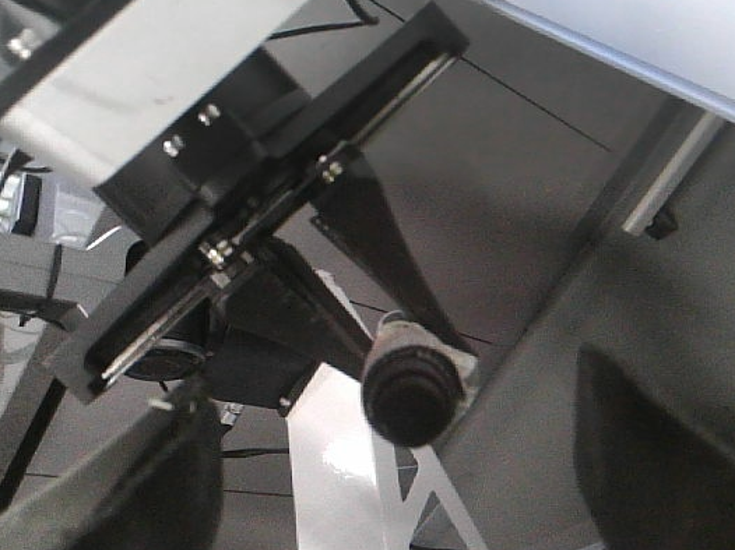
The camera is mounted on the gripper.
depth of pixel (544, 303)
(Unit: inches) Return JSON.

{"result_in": 49.9}

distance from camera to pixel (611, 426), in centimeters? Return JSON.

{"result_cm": 9.8}

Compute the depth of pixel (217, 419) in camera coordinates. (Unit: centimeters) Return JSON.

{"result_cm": 11.5}

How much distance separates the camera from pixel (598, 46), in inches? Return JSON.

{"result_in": 20.3}

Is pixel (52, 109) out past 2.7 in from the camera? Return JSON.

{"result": true}

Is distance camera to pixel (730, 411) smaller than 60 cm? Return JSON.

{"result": false}

